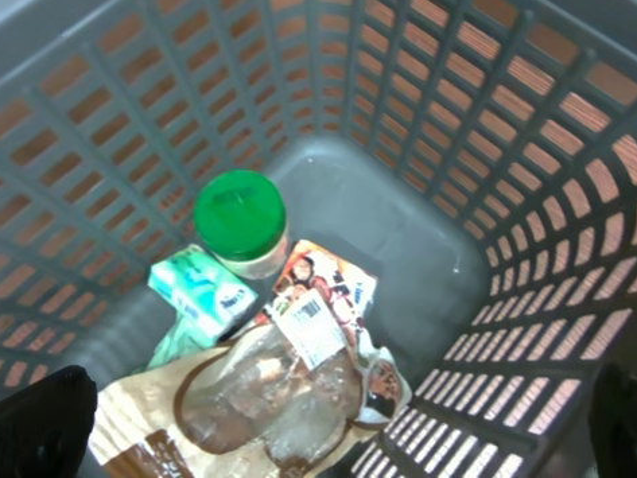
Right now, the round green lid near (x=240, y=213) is 0.24 m from the gripper tips.
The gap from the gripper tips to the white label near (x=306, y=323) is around 0.24 m.
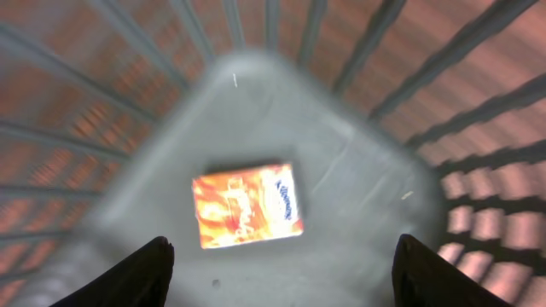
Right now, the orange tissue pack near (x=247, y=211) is 0.12 m from the gripper tips.
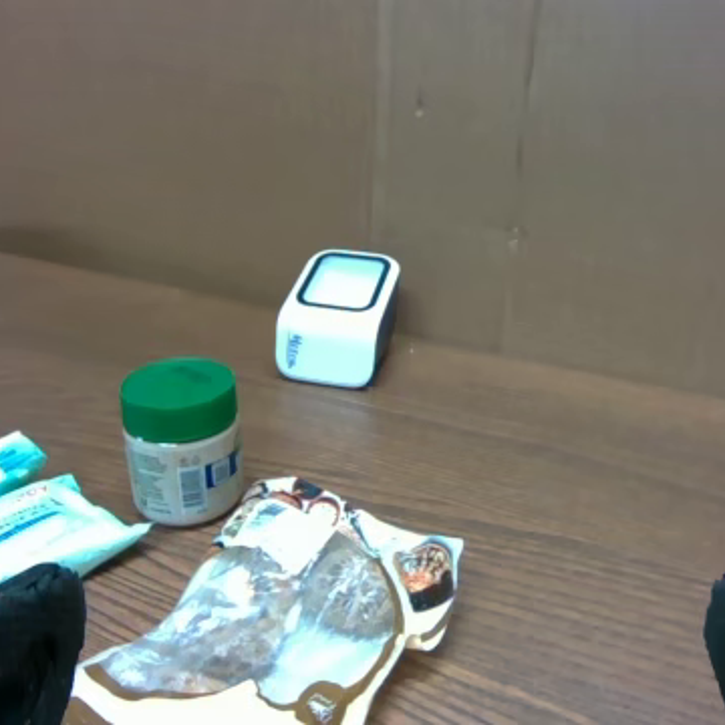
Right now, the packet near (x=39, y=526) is 0.32 m from the gripper tips.
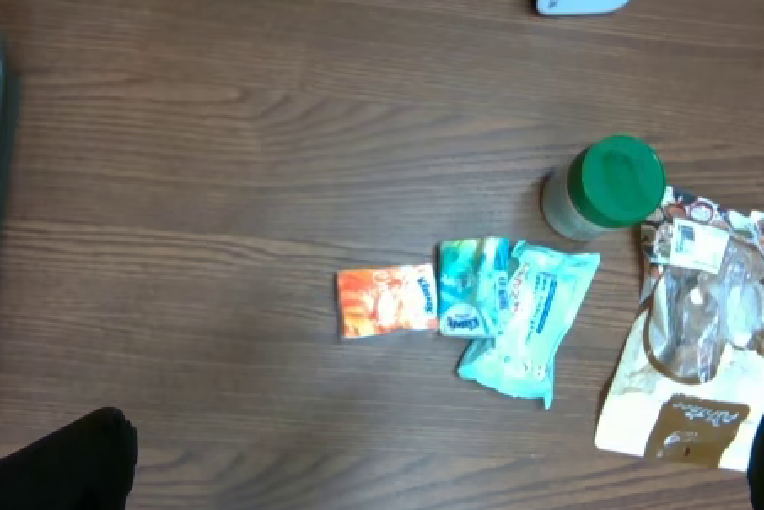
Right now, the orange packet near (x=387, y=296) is 0.32 m from the gripper tips.
